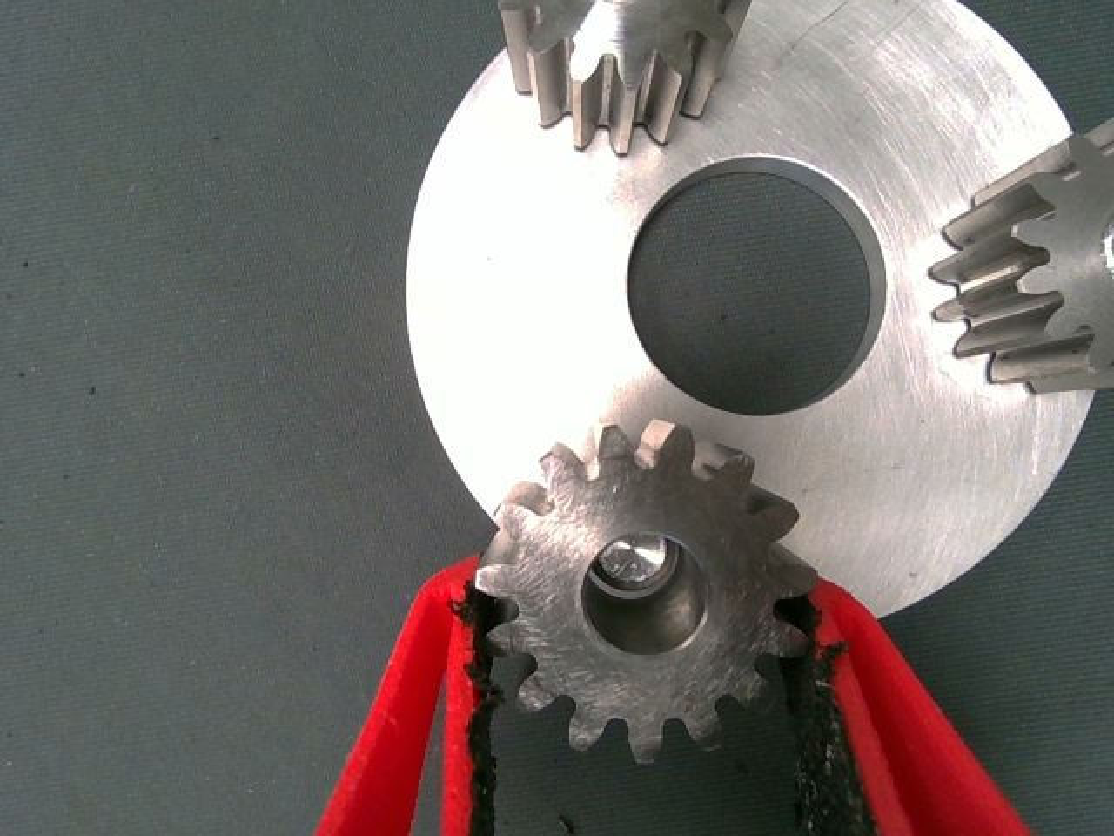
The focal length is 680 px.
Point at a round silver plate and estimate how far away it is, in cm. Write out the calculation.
Location: (895, 105)
Opposite edges: (412, 341), (950, 296)
Size in pixels = √((950 - 412)² + (341 - 296)²) = 540 px
Actual size ≈ 10.3 cm
Depth = focal length × actual size / size in pixels = 680 × 10.3 / 540 = 13.0 cm
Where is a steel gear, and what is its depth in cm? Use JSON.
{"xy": [1031, 270], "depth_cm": 10.3}
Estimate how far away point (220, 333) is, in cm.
13.6
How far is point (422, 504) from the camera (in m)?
0.135
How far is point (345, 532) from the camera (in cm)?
13.6
